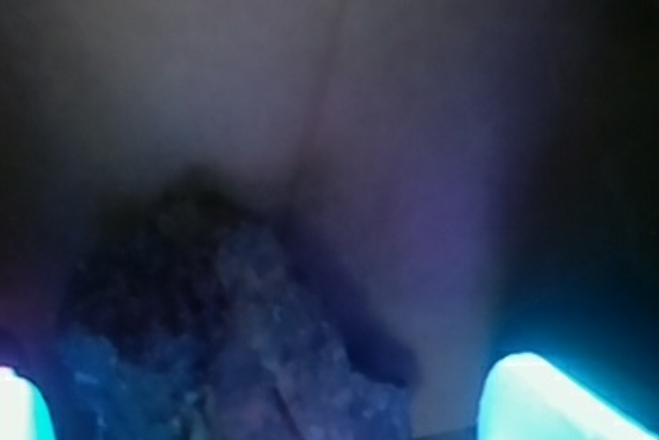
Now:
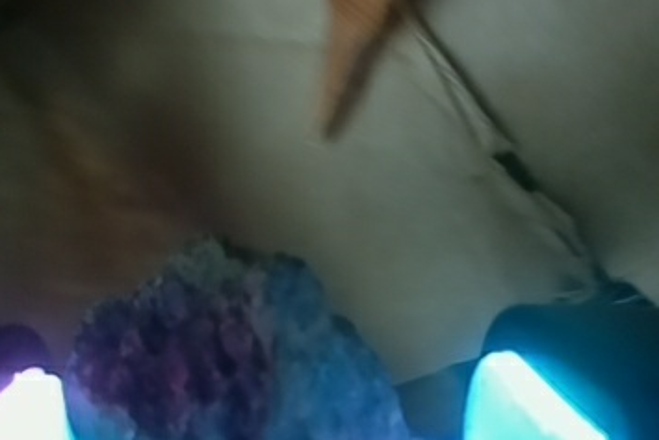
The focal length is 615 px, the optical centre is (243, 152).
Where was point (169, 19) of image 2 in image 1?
out of view
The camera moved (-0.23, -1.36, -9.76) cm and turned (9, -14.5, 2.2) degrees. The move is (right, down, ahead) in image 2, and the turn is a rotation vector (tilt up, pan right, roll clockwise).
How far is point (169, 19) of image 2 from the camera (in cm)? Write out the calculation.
Match in image 1: out of view, so can't triangulate
Depth ≈ 15.7 cm
